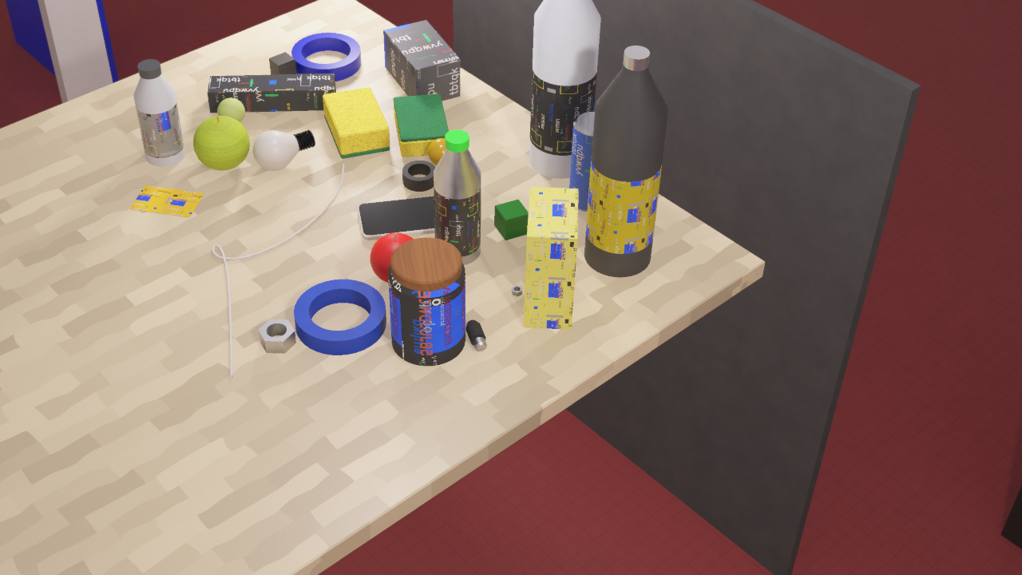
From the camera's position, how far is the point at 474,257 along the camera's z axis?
1763mm

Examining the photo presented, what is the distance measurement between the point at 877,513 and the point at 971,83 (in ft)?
5.414

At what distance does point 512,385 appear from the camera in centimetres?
160.0

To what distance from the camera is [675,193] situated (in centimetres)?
226.0

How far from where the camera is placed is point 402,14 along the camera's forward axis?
4.028 metres

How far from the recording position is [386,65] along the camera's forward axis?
2100 millimetres

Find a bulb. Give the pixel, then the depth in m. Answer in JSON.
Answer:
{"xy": [280, 148], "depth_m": 1.866}

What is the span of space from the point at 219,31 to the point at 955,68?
2130 millimetres

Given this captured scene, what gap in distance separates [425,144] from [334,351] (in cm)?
41.8

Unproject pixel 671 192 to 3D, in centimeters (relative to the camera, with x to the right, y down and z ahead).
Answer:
(26.9, -15.9, 226.9)

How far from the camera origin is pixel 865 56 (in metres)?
3.910

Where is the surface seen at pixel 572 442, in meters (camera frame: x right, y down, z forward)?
(0.127, 0.318, 2.777)

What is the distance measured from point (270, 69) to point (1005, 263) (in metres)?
1.956

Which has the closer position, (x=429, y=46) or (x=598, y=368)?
(x=598, y=368)

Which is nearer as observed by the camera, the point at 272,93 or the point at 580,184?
the point at 580,184

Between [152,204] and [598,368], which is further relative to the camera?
[152,204]

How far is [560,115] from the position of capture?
1832 mm

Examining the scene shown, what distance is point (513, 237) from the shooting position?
180.1 cm
